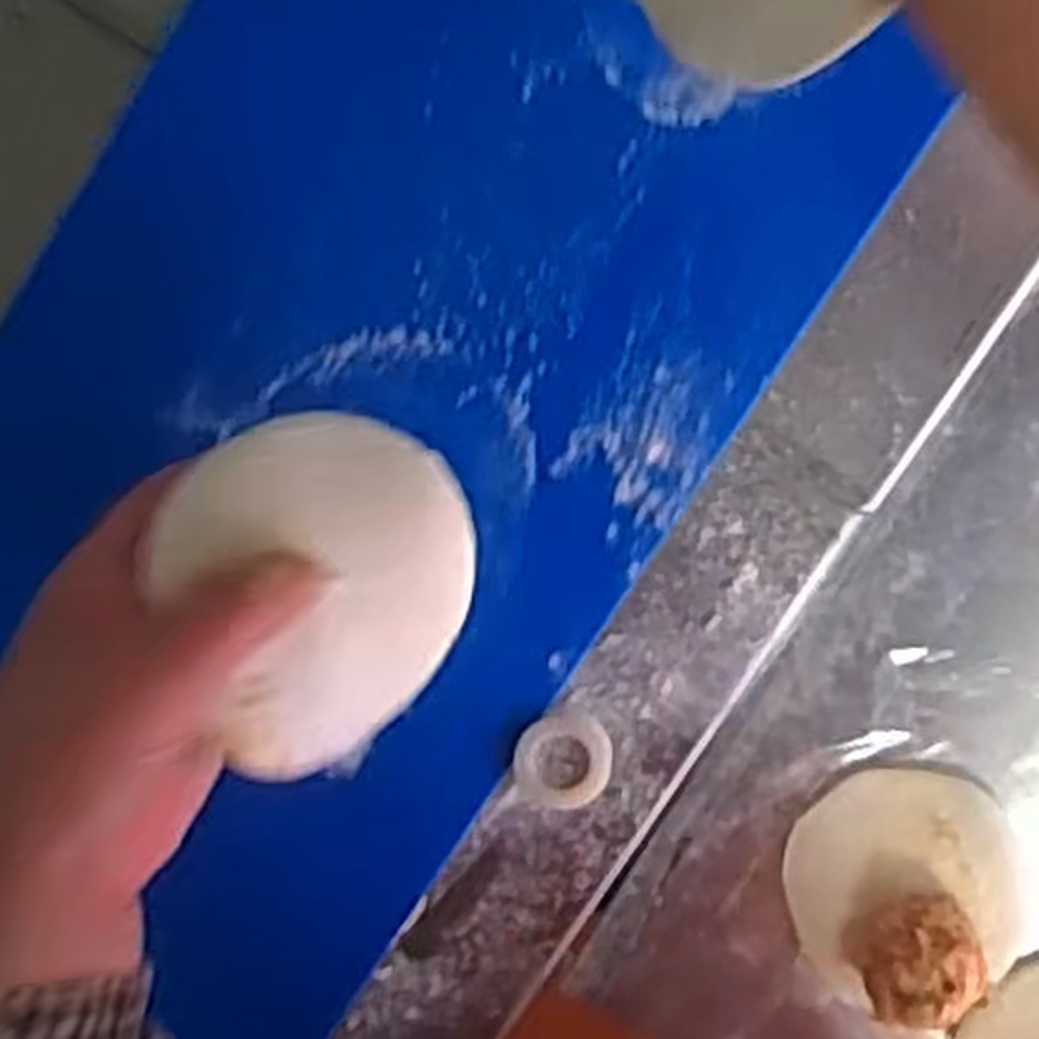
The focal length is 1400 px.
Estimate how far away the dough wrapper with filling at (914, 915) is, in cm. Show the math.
Edge pixels: (899, 761), (901, 1031)
True size ≈ 9.1 cm
Apparent size = √((901 − 899)² + (1031 − 761)²) = 270 px
Depth = focal length × true size ÷ apparent size = 1400 × 9.1 ÷ 270 = 47.2 cm
